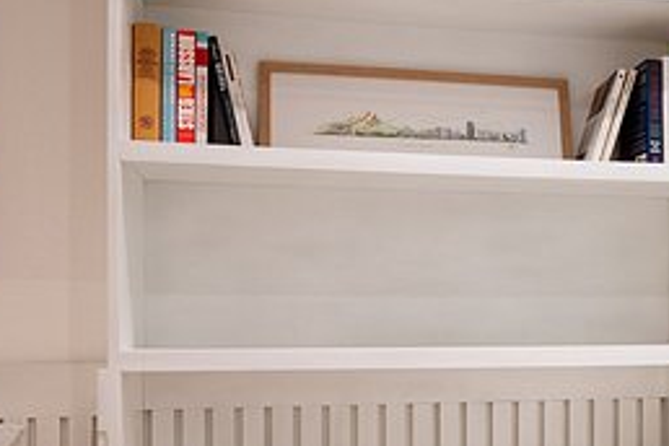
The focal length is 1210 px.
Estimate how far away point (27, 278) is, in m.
2.243
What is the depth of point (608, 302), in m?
2.451
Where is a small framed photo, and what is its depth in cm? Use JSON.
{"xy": [413, 110], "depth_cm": 231.2}
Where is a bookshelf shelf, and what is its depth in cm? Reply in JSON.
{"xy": [426, 359], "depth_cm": 205.6}
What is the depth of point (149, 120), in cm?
199.5
